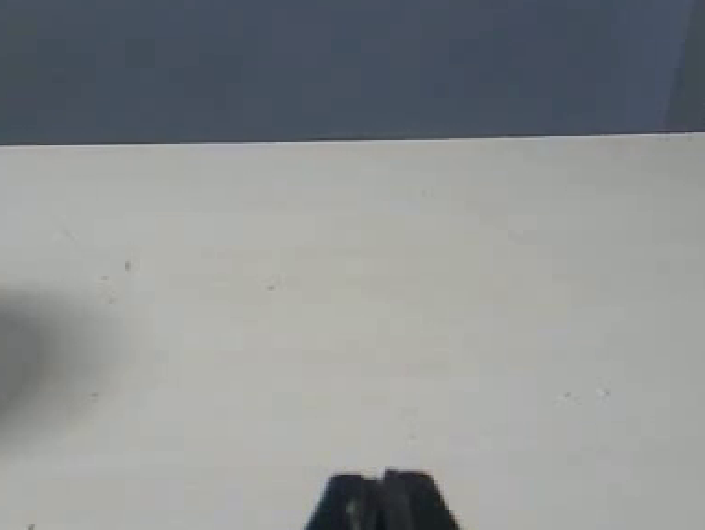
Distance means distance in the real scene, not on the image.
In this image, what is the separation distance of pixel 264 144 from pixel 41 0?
308 millimetres

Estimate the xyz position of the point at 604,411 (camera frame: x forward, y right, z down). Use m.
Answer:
(0.420, 0.118, 0.069)

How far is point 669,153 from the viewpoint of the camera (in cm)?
68.1

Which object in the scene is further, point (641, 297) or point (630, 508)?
point (641, 297)

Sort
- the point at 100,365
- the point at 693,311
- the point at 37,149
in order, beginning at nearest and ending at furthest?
the point at 100,365
the point at 693,311
the point at 37,149

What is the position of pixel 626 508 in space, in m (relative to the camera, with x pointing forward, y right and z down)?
(0.366, 0.112, 0.100)

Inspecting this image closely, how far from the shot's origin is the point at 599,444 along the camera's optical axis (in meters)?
0.400

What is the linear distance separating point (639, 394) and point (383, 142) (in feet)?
1.059

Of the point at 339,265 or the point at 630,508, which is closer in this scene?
the point at 630,508

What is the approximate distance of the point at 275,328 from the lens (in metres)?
0.475

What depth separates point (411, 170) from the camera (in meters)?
0.648

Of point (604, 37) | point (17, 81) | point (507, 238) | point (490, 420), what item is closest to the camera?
point (490, 420)

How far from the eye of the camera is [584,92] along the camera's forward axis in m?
0.993

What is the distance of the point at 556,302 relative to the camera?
0.501 meters

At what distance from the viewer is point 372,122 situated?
37.93 inches

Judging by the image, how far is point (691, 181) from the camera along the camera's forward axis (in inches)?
25.22

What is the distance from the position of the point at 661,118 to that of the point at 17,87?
683 mm

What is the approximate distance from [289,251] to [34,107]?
45.9 centimetres

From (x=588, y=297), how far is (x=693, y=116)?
2.022 feet

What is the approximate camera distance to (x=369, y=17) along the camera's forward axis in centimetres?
90.6

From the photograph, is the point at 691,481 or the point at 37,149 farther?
the point at 37,149

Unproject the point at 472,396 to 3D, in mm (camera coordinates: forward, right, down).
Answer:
(427, 57, 63)

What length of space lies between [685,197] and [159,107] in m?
0.524
